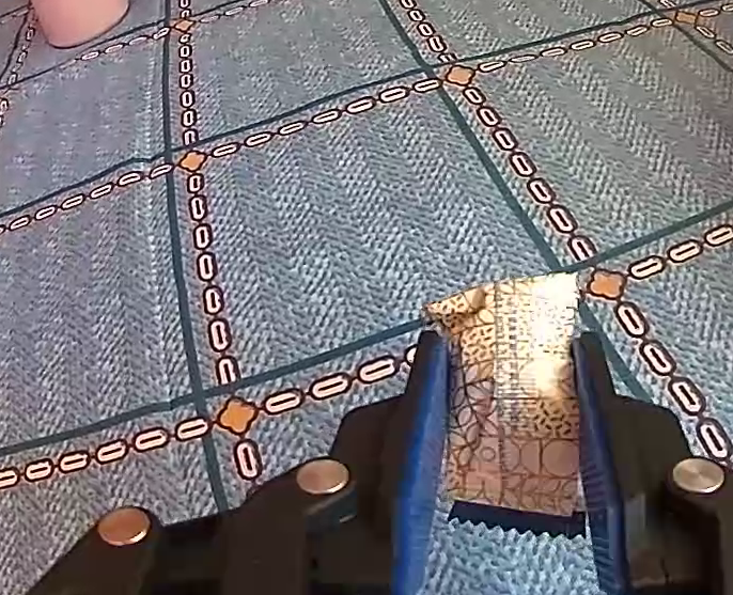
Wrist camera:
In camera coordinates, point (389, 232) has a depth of 0.237 meters.
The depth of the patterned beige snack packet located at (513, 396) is 0.117 meters.
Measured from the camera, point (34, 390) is 0.226 meters away.
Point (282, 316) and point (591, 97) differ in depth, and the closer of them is point (282, 316).
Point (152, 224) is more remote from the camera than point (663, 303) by 0.068 meters.
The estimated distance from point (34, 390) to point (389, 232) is 0.149 meters.
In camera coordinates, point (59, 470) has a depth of 0.205 meters.
